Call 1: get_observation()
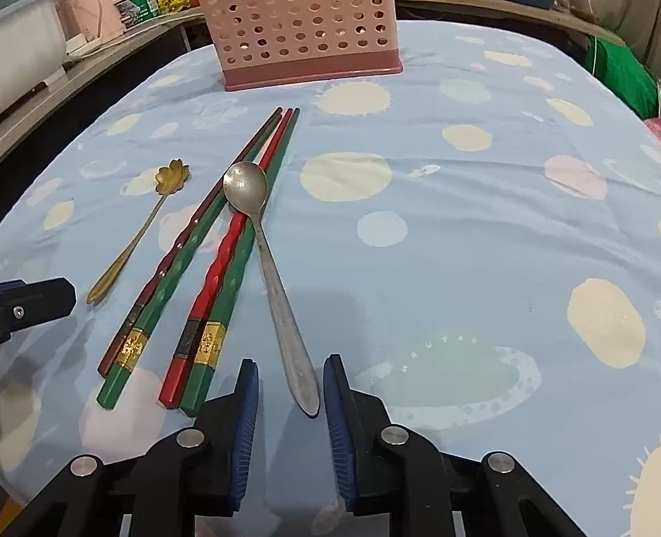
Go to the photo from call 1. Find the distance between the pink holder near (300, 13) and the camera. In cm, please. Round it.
26 centimeters
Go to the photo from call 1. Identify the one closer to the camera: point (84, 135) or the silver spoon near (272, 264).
the silver spoon near (272, 264)
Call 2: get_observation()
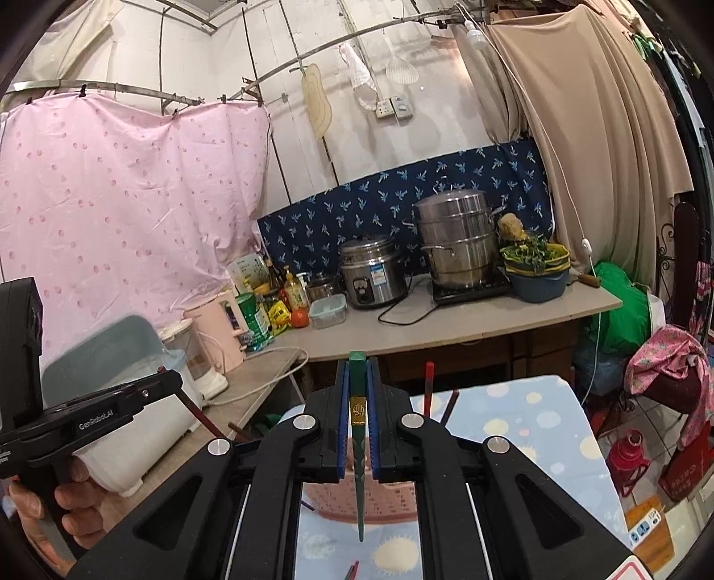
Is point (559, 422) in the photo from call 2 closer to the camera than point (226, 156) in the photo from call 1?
nope
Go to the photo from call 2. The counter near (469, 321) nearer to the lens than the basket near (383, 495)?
nope
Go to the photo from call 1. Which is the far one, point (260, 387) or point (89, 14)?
point (89, 14)
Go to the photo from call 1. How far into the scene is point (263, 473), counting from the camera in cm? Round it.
10 centimeters
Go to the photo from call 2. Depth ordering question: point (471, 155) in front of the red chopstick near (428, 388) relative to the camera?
nope
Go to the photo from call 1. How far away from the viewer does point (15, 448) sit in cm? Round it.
11 centimeters
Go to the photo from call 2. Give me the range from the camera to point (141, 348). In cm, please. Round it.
59 centimeters
